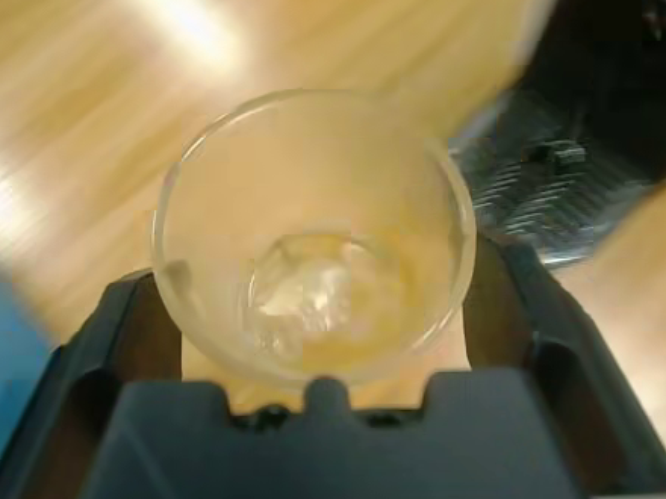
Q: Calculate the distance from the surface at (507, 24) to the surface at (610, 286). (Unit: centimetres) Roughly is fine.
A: approximately 16 centimetres
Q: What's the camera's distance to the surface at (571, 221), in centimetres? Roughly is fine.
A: approximately 21 centimetres
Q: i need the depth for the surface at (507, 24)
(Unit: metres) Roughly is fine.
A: approximately 0.28 metres
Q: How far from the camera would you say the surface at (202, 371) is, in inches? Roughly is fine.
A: approximately 8 inches
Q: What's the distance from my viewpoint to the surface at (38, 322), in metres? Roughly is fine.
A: approximately 0.22 metres
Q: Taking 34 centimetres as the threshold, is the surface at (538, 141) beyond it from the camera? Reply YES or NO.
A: NO
